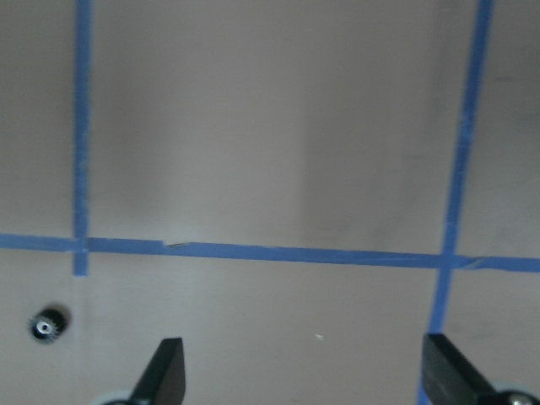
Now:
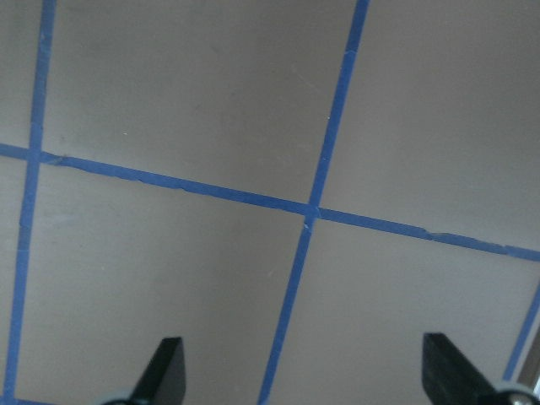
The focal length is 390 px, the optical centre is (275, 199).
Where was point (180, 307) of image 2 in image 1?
out of view
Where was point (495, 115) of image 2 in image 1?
out of view
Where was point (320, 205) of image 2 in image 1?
out of view
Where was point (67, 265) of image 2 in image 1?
hidden
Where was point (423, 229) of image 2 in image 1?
out of view
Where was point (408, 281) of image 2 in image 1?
out of view
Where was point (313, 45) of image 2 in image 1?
out of view
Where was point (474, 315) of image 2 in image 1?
out of view
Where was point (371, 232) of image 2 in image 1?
out of view
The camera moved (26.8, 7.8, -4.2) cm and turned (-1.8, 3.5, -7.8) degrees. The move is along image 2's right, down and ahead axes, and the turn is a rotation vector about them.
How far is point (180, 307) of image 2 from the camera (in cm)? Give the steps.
In image 1: out of view, so can't triangulate
Depth ~ 35.8 cm
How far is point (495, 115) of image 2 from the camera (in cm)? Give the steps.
In image 1: out of view, so can't triangulate
Depth ~ 33.7 cm
